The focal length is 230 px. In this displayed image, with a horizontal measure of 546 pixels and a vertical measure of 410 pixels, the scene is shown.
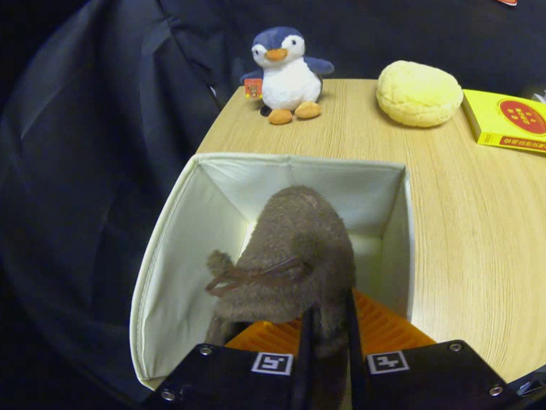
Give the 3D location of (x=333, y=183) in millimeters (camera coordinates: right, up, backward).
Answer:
(53, 22, -204)

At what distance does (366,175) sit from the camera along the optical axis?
0.179 m

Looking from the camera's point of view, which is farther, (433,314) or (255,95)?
(255,95)

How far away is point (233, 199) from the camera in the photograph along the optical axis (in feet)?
0.947

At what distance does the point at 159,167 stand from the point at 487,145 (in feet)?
3.119

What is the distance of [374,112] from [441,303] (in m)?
0.424

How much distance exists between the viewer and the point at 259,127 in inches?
19.00

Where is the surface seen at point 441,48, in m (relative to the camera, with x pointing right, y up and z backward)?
(0.392, 0.469, -0.349)

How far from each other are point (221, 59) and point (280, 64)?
44.0 cm

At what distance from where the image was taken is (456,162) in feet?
1.013

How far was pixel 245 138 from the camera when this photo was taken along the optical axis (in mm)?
477

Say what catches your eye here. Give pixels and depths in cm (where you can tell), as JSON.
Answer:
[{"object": "light wooden round table", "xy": [509, 239], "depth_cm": 21.7}, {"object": "open cream fabric storage box", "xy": [173, 253], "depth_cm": 21.4}, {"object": "fuzzy grey-brown fabric shoe", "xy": [295, 253]}]

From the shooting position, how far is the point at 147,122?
655 millimetres

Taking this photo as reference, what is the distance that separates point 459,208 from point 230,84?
0.845 m

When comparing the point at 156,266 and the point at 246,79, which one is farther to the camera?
the point at 246,79

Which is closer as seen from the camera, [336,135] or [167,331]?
[167,331]

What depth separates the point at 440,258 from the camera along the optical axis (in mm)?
254

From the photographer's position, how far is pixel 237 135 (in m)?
0.490
